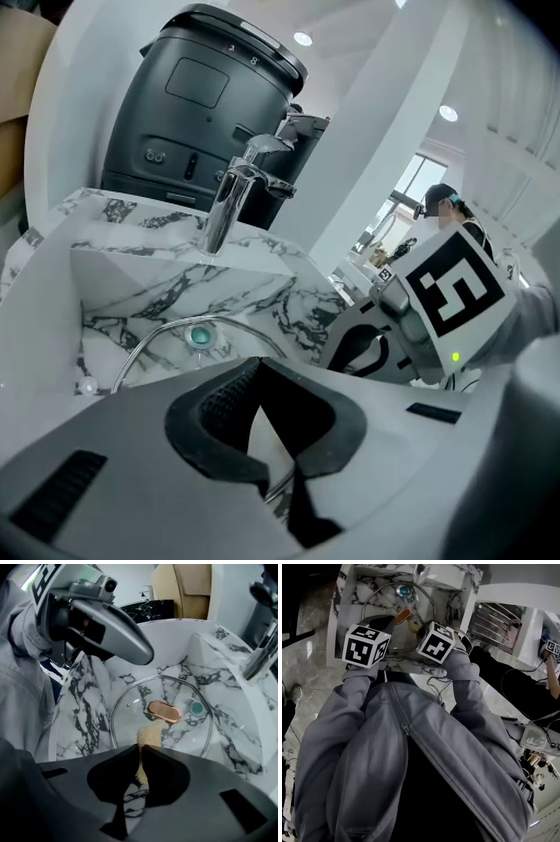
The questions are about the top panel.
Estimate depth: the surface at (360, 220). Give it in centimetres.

about 53.0 cm

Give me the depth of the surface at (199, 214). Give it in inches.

about 9.8 in

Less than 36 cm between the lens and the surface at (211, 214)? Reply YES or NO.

YES

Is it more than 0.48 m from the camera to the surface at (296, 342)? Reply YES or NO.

NO

